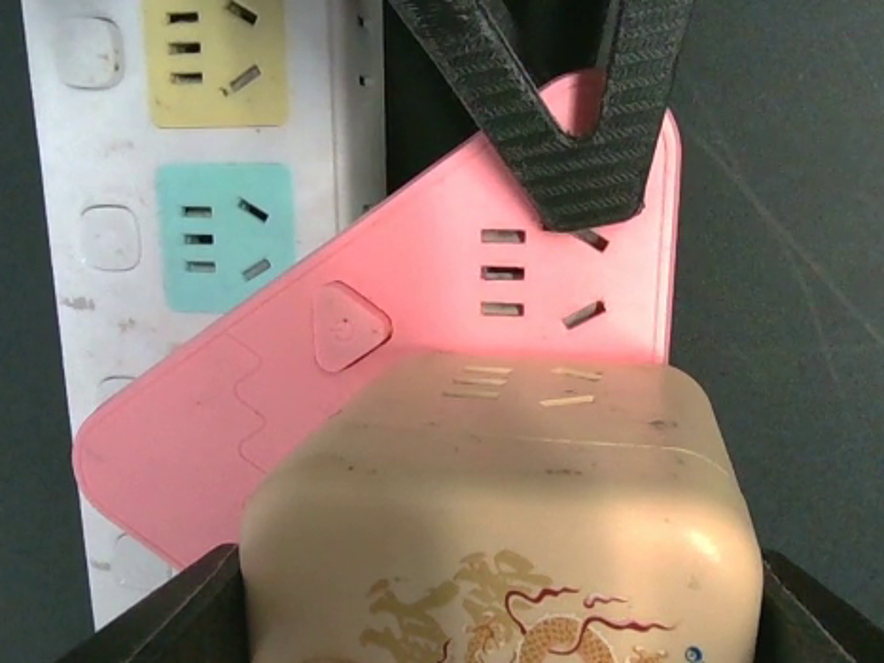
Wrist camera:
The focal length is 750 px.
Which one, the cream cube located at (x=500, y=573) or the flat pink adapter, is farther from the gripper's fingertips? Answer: the flat pink adapter
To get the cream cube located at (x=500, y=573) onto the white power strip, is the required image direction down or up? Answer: up
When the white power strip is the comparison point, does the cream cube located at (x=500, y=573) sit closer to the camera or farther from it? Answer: closer
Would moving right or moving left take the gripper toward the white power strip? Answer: left
